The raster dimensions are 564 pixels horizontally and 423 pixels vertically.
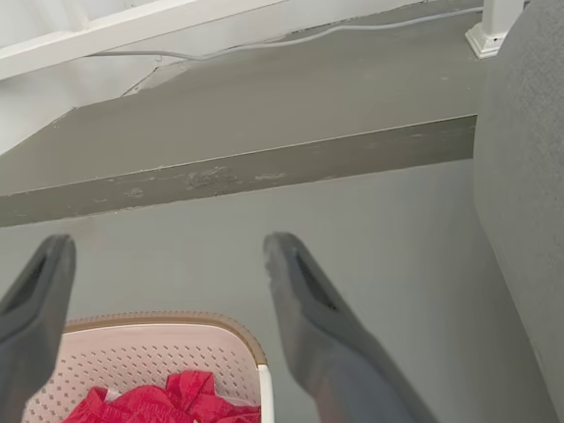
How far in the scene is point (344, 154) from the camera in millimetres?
708

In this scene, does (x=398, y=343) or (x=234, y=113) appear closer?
(x=398, y=343)

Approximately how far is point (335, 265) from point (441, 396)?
18.6cm

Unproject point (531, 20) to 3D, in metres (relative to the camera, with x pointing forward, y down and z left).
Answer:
(0.399, -0.140, -0.177)

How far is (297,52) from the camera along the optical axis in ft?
2.859

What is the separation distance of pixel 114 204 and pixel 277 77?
0.348m

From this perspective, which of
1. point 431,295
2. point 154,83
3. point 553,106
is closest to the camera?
point 553,106

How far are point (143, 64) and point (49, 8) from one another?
23.3 centimetres

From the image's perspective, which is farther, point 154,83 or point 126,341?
point 154,83

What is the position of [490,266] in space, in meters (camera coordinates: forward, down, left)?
(0.598, 0.060, -0.223)

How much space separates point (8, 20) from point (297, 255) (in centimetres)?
88.3

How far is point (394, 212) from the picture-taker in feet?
2.221

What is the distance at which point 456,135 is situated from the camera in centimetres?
69.0

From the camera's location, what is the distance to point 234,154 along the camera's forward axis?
0.708 metres

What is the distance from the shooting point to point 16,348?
7.0 cm

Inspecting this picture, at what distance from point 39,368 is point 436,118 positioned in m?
0.659

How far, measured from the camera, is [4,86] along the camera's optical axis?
805mm

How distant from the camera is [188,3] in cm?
67.4

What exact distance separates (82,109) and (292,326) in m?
0.933

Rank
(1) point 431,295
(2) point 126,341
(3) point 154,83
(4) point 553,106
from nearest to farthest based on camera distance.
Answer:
(4) point 553,106
(2) point 126,341
(1) point 431,295
(3) point 154,83

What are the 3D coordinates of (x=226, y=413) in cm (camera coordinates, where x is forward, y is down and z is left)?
(48.1, 20.1, 5.4)

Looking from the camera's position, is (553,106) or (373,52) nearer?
(553,106)

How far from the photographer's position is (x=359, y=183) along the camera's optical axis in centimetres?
72.4
